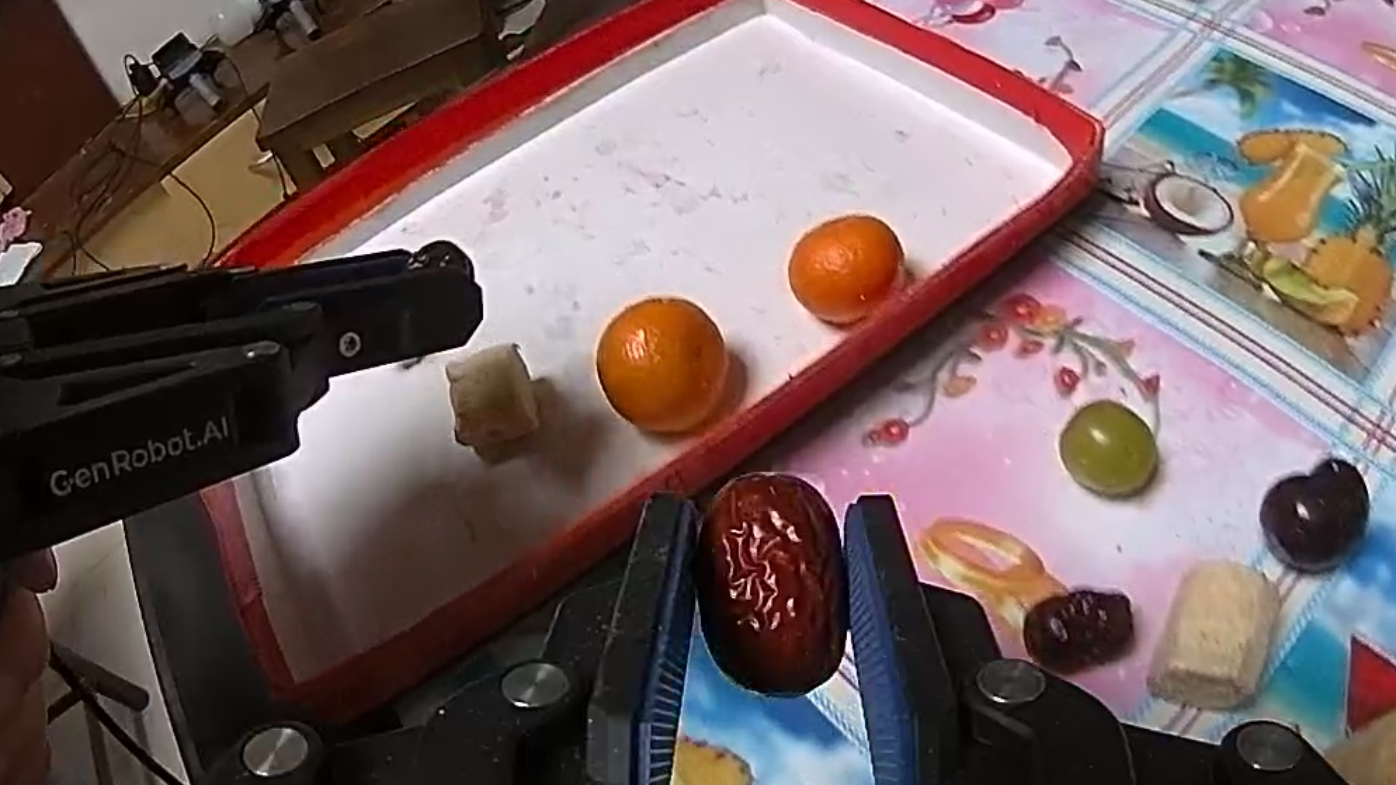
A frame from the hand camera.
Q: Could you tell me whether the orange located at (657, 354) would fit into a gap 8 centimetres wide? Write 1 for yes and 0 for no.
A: 1
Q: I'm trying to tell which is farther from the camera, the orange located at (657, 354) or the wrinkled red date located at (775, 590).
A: The orange
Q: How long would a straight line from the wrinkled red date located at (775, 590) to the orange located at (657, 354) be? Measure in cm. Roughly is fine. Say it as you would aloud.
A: Twelve centimetres
